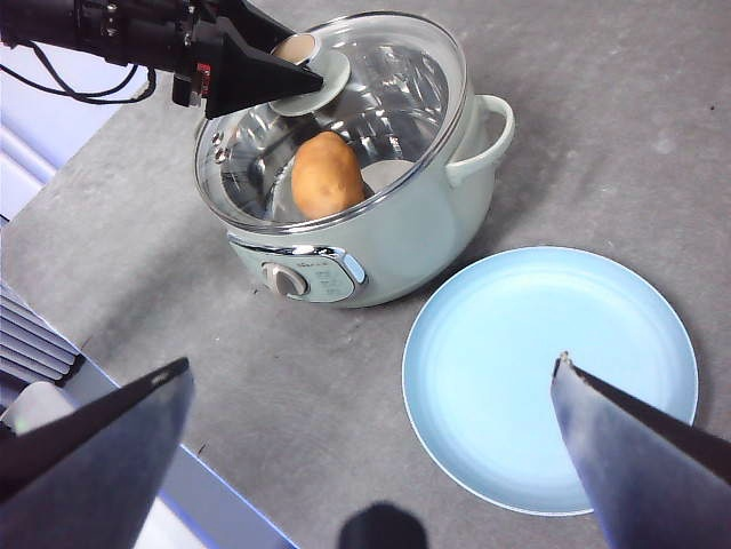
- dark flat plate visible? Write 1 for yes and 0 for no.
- 0
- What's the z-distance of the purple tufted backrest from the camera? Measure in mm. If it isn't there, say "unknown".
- unknown
